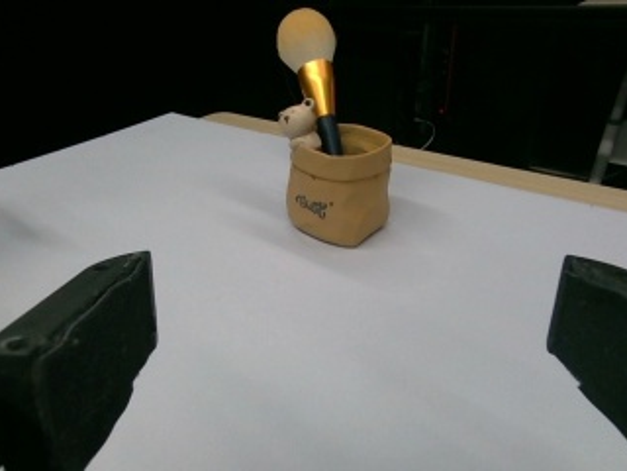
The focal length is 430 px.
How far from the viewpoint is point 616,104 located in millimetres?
1356

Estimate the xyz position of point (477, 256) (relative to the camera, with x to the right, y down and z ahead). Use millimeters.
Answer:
(120, 15, 314)

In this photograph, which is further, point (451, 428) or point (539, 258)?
point (539, 258)

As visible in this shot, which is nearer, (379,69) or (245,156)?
(245,156)

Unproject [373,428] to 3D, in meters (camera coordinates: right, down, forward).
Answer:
(0.028, 0.092, 0.202)

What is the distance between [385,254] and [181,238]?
0.172 meters

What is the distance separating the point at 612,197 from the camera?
0.408 m

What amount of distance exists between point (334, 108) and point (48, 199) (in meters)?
0.325

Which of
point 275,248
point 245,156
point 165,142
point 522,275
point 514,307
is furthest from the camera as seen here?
point 165,142

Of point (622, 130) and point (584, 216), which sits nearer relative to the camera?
point (584, 216)

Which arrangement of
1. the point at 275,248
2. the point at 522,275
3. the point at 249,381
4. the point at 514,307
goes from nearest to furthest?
the point at 249,381, the point at 514,307, the point at 522,275, the point at 275,248

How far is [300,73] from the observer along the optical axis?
1.139 ft

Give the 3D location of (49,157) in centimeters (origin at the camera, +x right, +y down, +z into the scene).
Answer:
(-35.0, -10.3, 55.9)

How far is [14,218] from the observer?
0.417 m

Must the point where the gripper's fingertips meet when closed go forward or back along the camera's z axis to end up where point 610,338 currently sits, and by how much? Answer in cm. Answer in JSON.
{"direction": "back", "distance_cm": 3.8}

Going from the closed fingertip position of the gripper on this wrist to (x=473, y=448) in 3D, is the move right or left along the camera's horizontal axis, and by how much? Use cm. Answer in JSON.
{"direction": "right", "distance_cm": 6.4}

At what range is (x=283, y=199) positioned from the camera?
41.3cm

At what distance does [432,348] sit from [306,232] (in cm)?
14.7

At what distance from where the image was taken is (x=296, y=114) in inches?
12.24

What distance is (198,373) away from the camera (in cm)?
23.7

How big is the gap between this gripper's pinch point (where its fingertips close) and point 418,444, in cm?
12.7

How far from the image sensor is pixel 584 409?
20.3 cm

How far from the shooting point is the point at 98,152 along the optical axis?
1.839 ft

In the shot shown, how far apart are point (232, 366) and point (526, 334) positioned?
0.169m

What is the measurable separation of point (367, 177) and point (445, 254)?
8.2 cm

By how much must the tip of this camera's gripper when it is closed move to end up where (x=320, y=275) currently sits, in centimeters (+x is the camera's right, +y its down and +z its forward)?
(-0.3, 2.2, 19.3)
